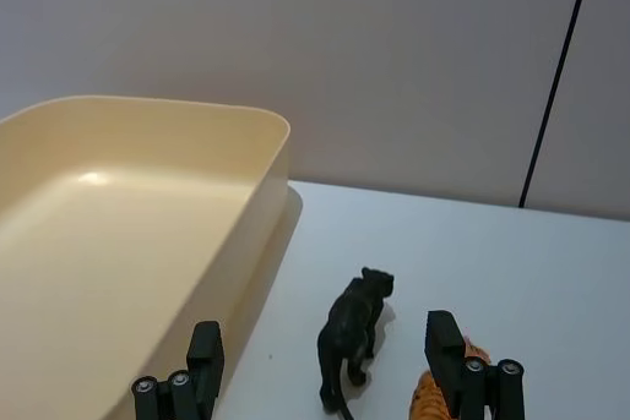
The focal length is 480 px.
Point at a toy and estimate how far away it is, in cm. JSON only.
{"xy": [347, 336], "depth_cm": 25.3}
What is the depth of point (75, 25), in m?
0.441
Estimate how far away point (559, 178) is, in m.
0.426
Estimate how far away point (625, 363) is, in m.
0.299
